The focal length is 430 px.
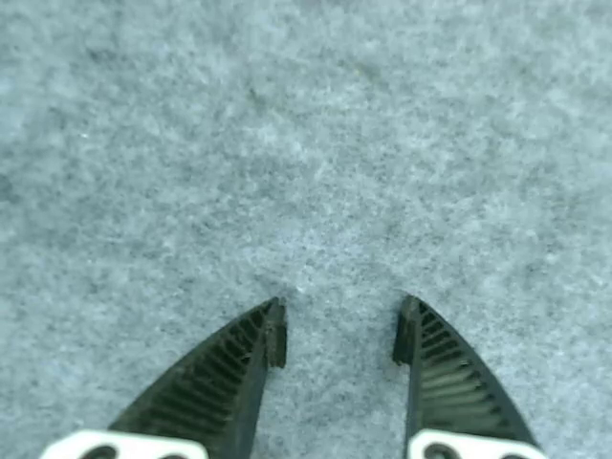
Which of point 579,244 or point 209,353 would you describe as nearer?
point 209,353

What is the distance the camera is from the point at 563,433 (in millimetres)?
130

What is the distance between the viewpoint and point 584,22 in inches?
4.69

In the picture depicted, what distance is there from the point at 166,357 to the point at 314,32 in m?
0.094

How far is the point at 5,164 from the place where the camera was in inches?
4.22

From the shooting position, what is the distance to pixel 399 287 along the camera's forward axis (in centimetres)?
12.1

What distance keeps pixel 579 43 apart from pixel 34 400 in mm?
176

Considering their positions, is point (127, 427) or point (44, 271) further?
point (44, 271)

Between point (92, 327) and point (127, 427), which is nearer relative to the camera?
point (127, 427)

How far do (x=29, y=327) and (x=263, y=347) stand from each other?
6.3 centimetres

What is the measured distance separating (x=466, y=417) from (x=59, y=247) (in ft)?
0.337

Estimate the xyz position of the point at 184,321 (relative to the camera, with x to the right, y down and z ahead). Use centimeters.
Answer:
(-3.6, 2.5, 11.6)

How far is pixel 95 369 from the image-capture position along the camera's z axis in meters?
0.114

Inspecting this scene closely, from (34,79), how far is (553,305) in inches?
5.95

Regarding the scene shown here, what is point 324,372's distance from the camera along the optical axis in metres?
0.121

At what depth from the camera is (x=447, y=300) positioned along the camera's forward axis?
123 millimetres

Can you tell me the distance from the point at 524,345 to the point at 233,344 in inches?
3.32

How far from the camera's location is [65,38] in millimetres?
106

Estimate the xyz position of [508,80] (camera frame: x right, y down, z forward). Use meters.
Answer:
(0.052, -0.041, 0.118)

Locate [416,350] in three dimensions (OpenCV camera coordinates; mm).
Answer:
(22, 27, 96)

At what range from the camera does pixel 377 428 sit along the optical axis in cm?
12.4
